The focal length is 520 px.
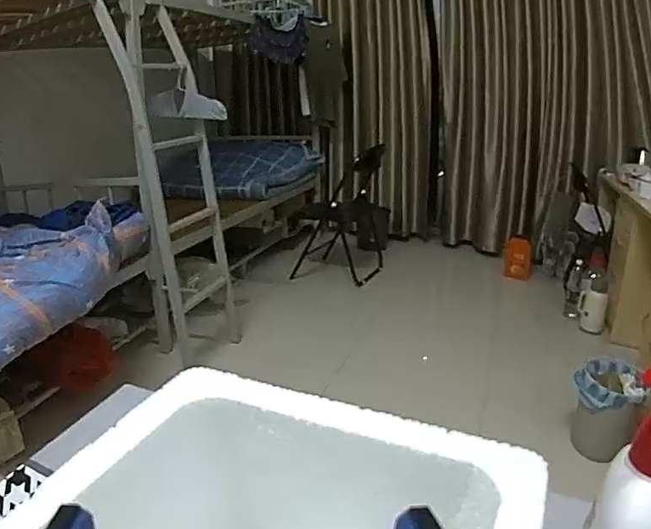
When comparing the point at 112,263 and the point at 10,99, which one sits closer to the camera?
the point at 112,263

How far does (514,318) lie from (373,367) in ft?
3.111

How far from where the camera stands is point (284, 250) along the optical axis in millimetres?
3449

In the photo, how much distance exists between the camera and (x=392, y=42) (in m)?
3.429

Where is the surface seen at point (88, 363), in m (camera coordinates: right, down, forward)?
(-0.820, 0.326, 1.657)

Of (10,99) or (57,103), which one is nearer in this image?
(10,99)

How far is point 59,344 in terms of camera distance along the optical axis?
163.0cm

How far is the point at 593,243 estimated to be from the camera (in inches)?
106.39

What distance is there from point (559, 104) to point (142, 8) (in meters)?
2.648

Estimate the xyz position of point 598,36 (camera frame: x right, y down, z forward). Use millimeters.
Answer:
(1854, -1608, 2926)

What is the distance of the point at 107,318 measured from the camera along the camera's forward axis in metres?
2.066

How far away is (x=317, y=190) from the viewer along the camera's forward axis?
386.4cm

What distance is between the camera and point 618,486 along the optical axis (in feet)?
0.664

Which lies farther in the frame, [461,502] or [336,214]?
[336,214]

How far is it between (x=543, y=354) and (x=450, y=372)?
1.727 ft

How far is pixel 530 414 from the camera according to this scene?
1.761 meters

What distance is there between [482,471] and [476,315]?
2.501 metres

